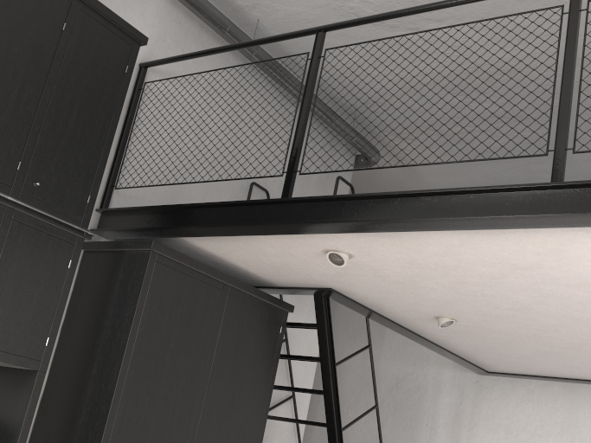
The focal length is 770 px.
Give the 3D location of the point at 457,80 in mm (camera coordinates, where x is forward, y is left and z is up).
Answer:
(6128, -1302, 1138)

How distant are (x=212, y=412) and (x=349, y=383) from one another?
3.65m

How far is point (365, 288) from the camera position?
4.99 metres

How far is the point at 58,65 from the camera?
4.28 m

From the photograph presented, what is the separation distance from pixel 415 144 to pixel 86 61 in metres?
3.80

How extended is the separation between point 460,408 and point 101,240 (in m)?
4.13

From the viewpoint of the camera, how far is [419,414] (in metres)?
7.65

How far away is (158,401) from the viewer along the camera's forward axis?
4485 millimetres

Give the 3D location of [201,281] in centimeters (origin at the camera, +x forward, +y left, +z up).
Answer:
(479, 58, -37)

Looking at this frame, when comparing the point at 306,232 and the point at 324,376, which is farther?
the point at 324,376

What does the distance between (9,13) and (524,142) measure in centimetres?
455

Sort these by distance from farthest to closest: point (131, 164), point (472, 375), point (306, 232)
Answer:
point (472, 375), point (131, 164), point (306, 232)

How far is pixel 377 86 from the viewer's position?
6509 millimetres

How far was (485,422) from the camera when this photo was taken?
721 cm

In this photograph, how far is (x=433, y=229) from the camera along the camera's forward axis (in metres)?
3.57

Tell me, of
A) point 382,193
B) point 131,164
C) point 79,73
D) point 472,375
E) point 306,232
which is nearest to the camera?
point 382,193

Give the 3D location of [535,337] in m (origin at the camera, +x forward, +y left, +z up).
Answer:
(5.40, -1.73, -0.83)

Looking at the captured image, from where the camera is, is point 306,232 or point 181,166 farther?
point 181,166

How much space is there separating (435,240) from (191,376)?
183cm

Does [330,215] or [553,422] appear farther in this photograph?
[553,422]

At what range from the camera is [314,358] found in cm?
545

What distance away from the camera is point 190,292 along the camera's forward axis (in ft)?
15.5

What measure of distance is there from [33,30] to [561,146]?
2.76 m
